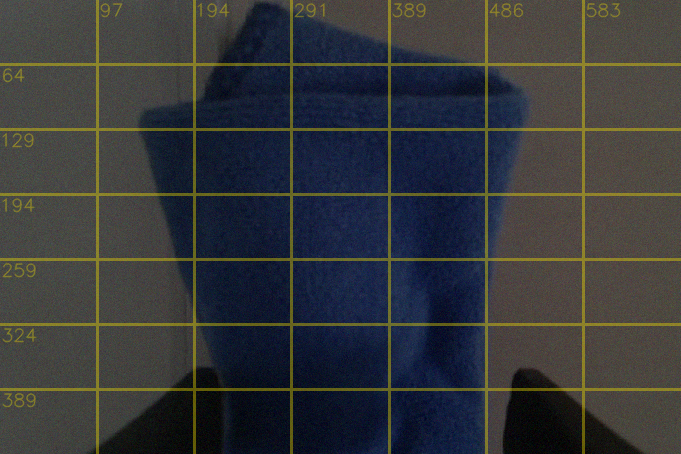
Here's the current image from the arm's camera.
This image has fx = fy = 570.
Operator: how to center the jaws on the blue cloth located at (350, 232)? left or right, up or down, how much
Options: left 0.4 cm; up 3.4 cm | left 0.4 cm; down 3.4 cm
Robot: left 0.4 cm; up 3.4 cm
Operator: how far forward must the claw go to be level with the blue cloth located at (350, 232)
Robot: 1.3 cm.
